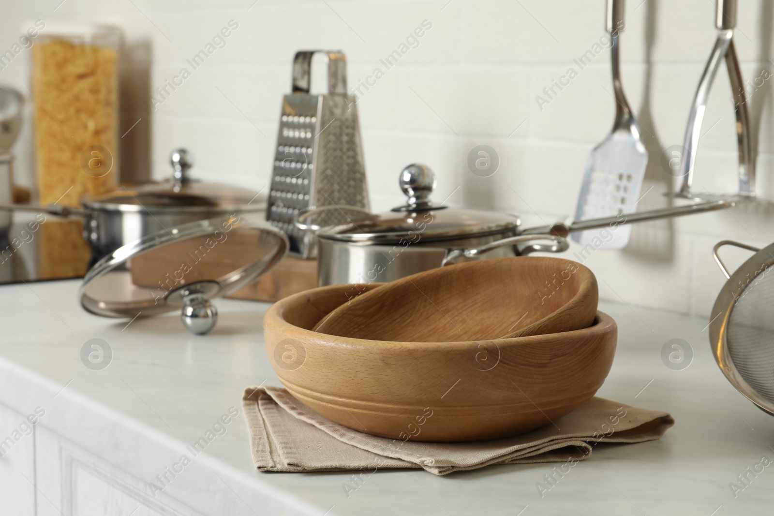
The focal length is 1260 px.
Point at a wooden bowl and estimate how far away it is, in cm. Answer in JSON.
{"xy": [434, 374], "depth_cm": 72.3}
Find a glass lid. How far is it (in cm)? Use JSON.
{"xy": [406, 216], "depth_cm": 98.6}
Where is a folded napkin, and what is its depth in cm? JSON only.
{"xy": [369, 455], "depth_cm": 74.5}
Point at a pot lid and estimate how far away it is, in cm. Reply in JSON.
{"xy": [182, 268], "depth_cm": 107.5}
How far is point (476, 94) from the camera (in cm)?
122.7
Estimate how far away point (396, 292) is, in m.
0.852
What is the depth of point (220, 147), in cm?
155.8
